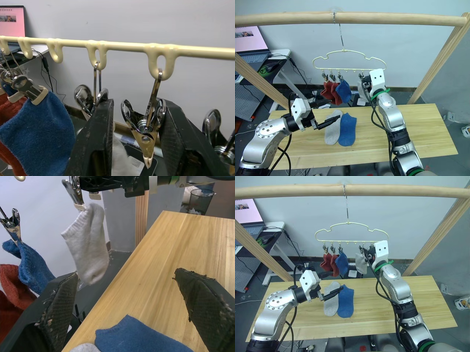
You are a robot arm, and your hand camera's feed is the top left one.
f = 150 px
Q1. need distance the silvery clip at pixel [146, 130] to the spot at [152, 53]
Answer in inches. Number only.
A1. 1.8

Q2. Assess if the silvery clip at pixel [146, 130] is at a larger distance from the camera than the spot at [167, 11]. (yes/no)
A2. no

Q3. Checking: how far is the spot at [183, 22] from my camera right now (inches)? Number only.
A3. 23.7

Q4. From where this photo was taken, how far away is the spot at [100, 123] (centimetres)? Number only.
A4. 7.1

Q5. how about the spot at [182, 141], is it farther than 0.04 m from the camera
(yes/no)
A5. yes

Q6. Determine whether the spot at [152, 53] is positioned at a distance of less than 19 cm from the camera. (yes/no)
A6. yes

